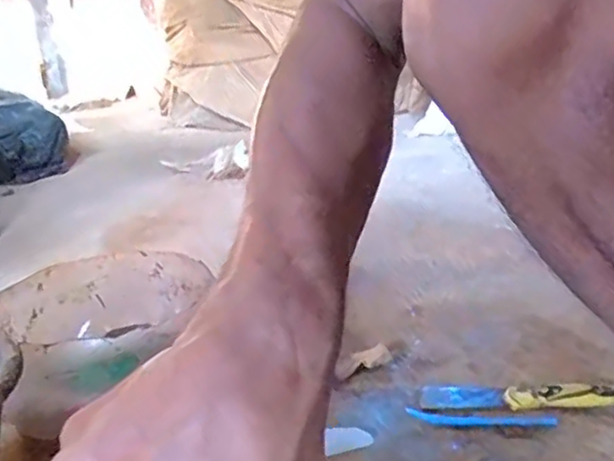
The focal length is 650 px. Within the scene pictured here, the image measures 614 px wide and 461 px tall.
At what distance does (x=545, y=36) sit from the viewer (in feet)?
0.708

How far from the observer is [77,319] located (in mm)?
778

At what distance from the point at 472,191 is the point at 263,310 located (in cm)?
91.2

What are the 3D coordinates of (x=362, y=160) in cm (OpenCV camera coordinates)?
(2.7, -3.5, 32.3)

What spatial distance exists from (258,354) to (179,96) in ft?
7.820

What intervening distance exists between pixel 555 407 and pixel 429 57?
1.541ft

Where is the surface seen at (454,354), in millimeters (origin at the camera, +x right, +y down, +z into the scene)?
(166, 140, 732)

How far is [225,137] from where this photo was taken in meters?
2.289

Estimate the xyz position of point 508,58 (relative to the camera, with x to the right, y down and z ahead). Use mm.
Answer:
(69, -59, 224)

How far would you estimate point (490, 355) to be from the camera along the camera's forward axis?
0.729 m

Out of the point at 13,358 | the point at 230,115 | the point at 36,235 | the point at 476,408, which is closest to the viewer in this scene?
the point at 13,358

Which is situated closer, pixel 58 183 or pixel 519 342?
pixel 519 342

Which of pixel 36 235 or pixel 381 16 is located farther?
pixel 36 235

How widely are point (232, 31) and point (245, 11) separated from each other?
200 millimetres

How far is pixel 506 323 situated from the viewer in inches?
31.02

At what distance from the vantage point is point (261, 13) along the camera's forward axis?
214.2 cm

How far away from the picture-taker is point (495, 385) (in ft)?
2.215

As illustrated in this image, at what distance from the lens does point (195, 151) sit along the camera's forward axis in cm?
219.7

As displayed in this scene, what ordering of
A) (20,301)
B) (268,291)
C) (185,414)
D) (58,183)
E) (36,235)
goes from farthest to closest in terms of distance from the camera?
(58,183), (36,235), (20,301), (268,291), (185,414)

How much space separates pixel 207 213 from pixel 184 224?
0.063 metres

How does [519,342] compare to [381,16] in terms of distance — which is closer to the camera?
[381,16]

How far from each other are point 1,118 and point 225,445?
1.825m

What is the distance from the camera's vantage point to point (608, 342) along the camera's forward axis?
2.304 ft
